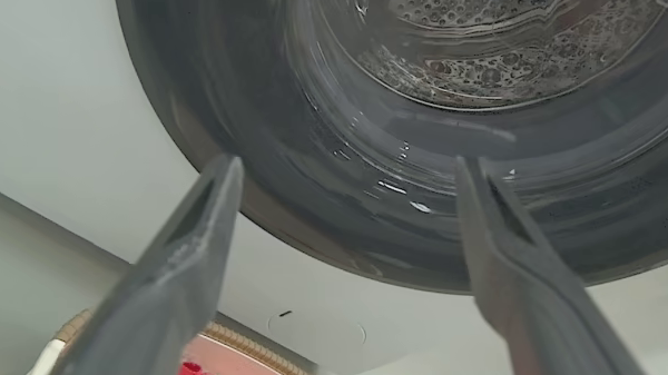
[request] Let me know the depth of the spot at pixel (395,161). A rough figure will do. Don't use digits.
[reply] seventeen inches
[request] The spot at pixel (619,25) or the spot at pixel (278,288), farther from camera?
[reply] the spot at pixel (278,288)
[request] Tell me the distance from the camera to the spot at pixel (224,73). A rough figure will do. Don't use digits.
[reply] fourteen inches
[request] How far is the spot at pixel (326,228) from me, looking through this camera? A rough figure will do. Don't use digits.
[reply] eighteen inches
